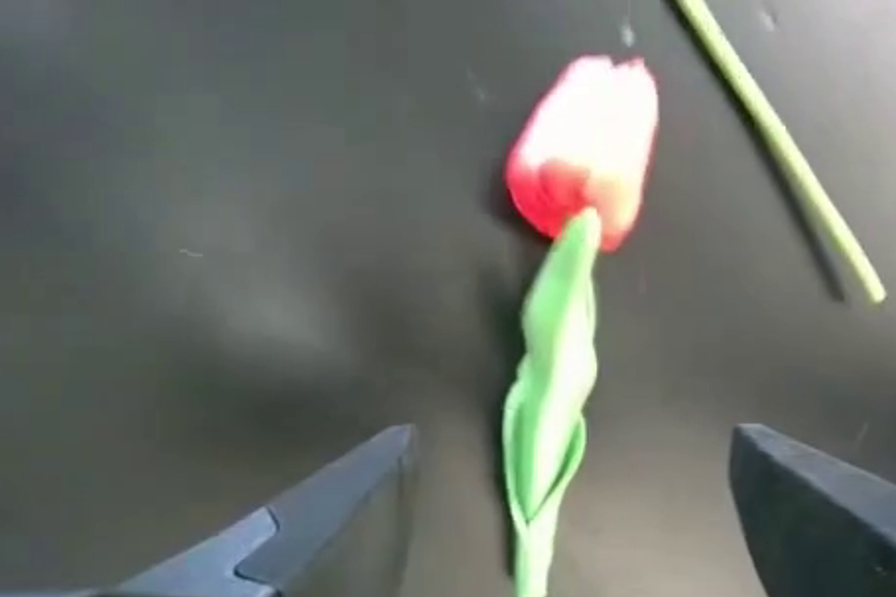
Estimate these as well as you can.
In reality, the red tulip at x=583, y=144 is 33 mm wide.
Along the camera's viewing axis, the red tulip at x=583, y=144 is 161 mm out.
